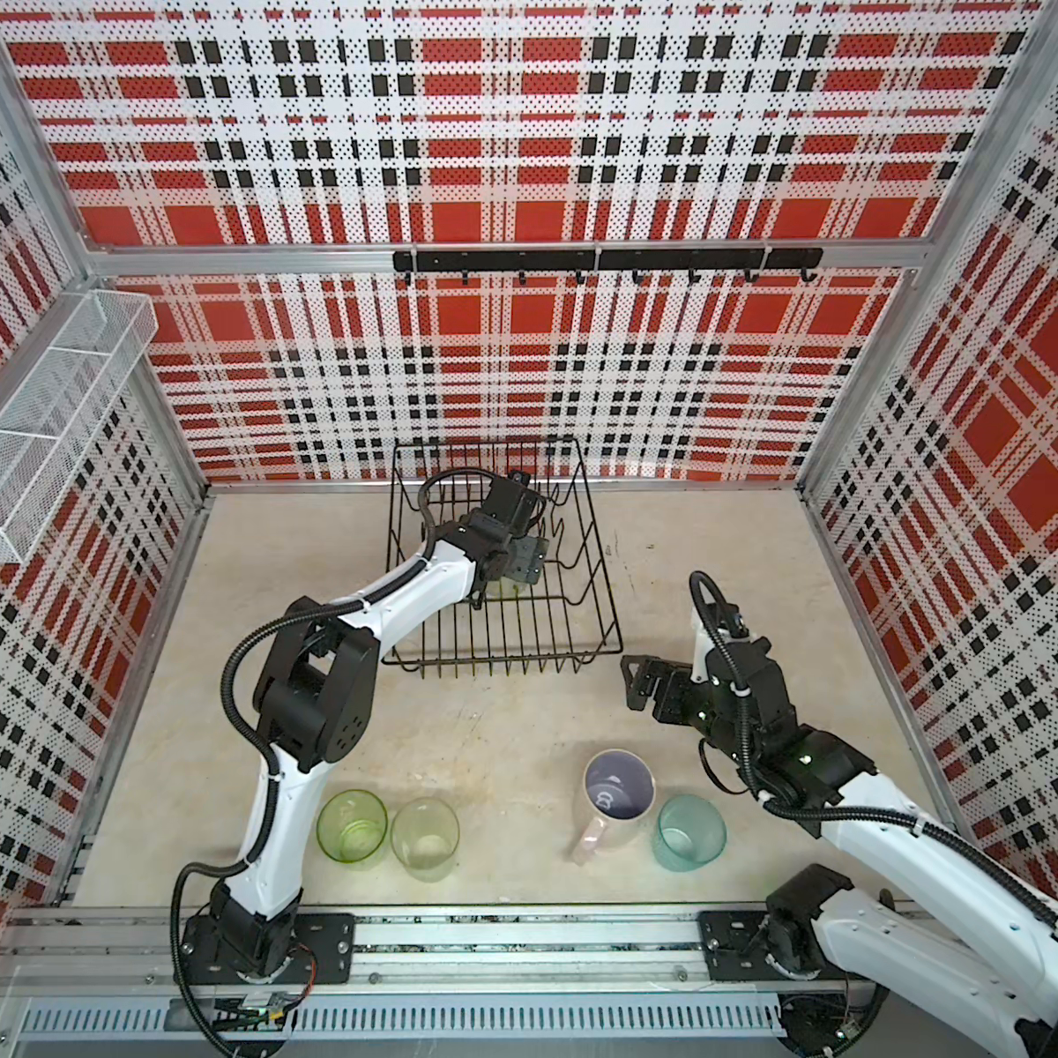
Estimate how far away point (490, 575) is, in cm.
74.4
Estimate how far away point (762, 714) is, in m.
0.600
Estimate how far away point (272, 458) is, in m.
1.244
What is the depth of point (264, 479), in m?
1.285
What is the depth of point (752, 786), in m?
0.585
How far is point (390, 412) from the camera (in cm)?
116.7
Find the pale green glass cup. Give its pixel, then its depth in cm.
(425, 822), 73.9 cm
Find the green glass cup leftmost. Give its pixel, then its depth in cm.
(353, 821), 83.2 cm
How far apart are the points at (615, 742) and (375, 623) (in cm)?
48.4
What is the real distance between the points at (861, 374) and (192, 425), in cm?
115.6
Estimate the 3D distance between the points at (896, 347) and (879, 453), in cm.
17.1
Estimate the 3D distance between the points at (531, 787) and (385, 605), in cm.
42.6
